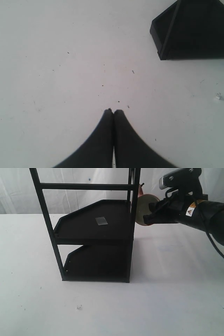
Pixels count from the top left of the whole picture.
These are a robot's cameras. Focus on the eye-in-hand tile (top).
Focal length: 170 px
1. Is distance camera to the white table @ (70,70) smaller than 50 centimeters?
yes
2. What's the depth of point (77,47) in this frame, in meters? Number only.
0.375
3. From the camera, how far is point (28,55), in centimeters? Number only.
35.2
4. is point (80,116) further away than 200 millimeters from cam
yes
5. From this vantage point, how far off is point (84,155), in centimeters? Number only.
6.6
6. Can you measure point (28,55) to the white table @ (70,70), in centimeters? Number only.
9.8
